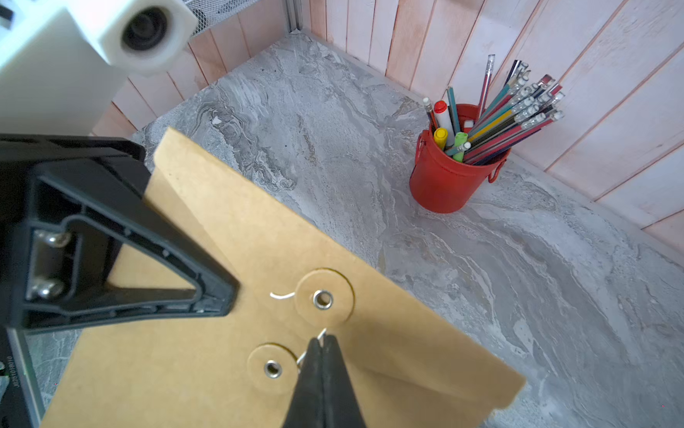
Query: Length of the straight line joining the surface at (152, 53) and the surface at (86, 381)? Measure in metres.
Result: My estimate is 0.135 m.
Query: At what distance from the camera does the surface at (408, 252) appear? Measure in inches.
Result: It's 15.3 in away.
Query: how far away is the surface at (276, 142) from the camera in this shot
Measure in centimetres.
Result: Its depth is about 47.6 cm.
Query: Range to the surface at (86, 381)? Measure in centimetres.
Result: Somewhere near 11.2 cm.
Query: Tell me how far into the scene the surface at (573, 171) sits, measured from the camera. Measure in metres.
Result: Its depth is about 0.443 m.
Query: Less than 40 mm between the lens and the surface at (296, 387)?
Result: nope
